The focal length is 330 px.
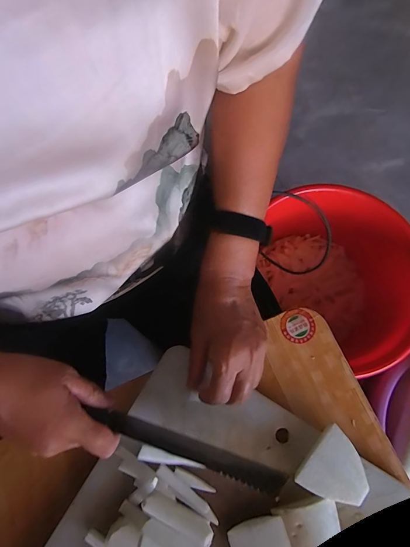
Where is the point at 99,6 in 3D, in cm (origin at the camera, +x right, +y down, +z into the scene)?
(-4.7, -12.0, 14.8)

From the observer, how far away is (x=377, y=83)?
3.703ft

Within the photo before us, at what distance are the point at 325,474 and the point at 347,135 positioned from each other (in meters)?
1.09

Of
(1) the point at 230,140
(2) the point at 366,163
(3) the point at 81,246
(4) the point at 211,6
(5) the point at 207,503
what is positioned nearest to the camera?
(4) the point at 211,6

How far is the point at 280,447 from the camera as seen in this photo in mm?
346

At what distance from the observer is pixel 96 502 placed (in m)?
0.34

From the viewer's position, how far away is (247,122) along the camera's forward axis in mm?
286

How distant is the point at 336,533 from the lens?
1.051ft

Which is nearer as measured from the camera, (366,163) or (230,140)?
(230,140)

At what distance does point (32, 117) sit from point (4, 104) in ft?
0.04

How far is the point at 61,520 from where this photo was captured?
32.9 cm

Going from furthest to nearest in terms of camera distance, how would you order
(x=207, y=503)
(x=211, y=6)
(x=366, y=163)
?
1. (x=366, y=163)
2. (x=207, y=503)
3. (x=211, y=6)

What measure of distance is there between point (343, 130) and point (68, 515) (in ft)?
4.03

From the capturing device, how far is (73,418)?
267 millimetres

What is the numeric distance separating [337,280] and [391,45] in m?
0.96

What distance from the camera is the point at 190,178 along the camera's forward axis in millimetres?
326

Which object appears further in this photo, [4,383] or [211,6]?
[4,383]

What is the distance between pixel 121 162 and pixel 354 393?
349 mm

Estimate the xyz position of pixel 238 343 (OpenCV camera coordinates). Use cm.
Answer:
(3.1, 6.4, 30.0)

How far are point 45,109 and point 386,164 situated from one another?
1158 millimetres

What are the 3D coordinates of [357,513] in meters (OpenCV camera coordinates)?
(0.154, 0.242, 0.332)

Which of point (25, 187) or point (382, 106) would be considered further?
point (382, 106)

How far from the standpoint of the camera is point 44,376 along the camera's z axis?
27.4cm
